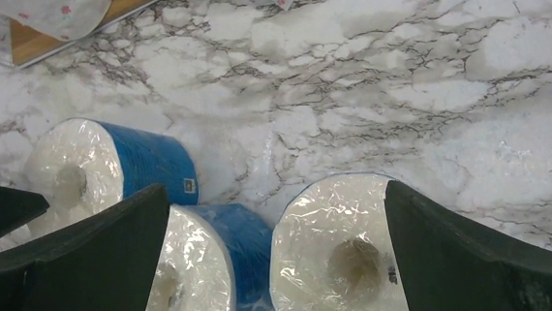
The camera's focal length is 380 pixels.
Centering the tool tip on the blue-printed paper roll at (86,165) calls for a sideways translation of 15.0 cm left.
